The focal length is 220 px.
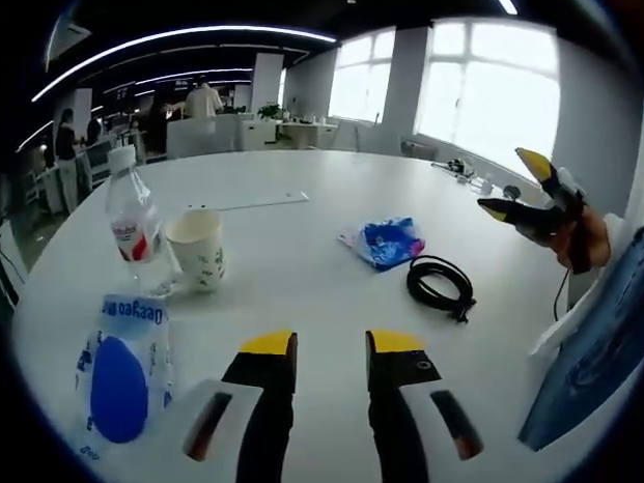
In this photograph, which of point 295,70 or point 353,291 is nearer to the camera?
point 353,291

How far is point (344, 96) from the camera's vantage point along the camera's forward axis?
11.472 feet

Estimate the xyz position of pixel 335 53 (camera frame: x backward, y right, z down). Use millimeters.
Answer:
(-3402, 235, -4042)

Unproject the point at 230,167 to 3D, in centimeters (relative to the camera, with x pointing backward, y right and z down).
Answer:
(-67.4, -31.5, -25.1)

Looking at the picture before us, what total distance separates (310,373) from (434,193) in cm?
72.1

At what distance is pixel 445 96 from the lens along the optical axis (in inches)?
72.57

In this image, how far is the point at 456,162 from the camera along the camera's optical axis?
4.348 feet

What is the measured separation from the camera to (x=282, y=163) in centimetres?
76.0

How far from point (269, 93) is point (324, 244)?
5.918m

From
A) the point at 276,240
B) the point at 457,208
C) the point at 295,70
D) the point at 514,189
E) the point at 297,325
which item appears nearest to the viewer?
the point at 297,325

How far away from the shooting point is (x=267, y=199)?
0.472m

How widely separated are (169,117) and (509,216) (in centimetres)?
275.5

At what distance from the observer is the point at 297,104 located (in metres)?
5.119

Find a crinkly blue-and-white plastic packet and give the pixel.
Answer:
(122, 368)

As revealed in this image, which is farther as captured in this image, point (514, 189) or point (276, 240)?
point (514, 189)

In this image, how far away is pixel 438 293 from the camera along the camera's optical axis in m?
0.251

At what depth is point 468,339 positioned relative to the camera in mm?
205

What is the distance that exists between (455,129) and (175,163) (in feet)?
8.462
